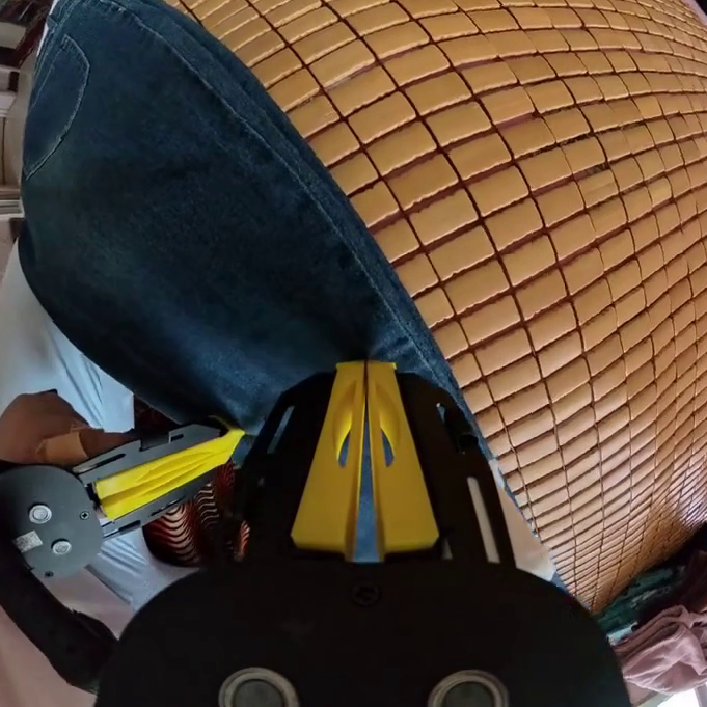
how far away is the surface at x=514, y=345 from the camera in this shot
[centimeters]
Looks like 18.7 cm.
How far is it from the surface at x=406, y=570 over to the surface at x=204, y=179 (centimeters)?
Roughly 20.6 cm in a straight line.
Can you see a bamboo mat? Answer yes or no.
Yes
